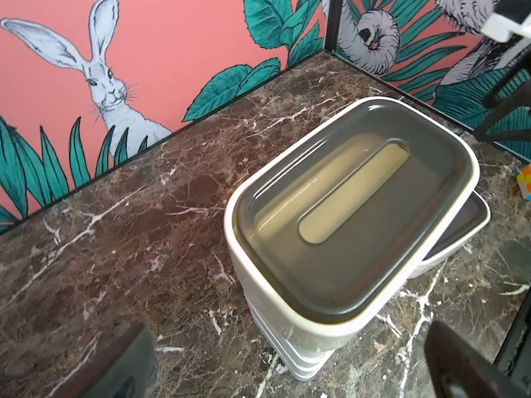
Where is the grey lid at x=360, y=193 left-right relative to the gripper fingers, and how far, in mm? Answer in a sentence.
To be in line with the grey lid at x=360, y=193, the fingertips should slide 55 millimetres to the right.
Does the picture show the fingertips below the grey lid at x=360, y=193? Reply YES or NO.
YES.
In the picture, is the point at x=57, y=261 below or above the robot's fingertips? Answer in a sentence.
The point at x=57, y=261 appears above the robot's fingertips in the picture.
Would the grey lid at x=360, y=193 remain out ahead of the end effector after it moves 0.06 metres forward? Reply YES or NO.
YES
